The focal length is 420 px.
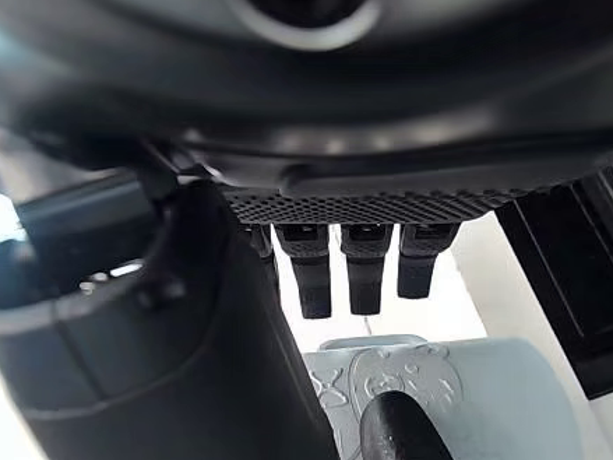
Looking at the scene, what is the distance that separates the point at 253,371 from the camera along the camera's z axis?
60 mm

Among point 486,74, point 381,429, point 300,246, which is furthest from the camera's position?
point 300,246

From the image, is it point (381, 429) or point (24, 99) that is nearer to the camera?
point (24, 99)

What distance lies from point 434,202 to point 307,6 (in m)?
0.05

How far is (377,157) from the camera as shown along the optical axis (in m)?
0.06

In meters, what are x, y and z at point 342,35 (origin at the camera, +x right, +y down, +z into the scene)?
(0.004, -0.021, 0.047)

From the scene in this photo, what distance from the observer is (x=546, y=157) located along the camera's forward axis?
0.06 metres

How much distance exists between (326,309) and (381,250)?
3.8 centimetres

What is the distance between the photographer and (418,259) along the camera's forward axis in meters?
0.13

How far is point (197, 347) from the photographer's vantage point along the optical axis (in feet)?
0.18

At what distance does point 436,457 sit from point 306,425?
4.2cm

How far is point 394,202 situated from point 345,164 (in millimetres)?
25

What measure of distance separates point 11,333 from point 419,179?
0.186 ft

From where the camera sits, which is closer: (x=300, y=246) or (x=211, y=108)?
(x=211, y=108)

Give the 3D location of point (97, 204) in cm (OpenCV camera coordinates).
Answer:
(-2.5, -0.3, 5.5)

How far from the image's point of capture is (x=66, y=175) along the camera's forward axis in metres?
0.06

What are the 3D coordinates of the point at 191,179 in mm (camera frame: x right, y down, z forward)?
(-16, -7, 64)

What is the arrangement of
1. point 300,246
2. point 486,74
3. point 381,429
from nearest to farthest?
point 486,74
point 381,429
point 300,246

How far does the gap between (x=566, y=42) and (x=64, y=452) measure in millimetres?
77

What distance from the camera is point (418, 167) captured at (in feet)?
0.21

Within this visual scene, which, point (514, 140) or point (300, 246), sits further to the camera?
point (300, 246)

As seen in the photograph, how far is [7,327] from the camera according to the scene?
0.167ft

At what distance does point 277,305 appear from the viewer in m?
0.07
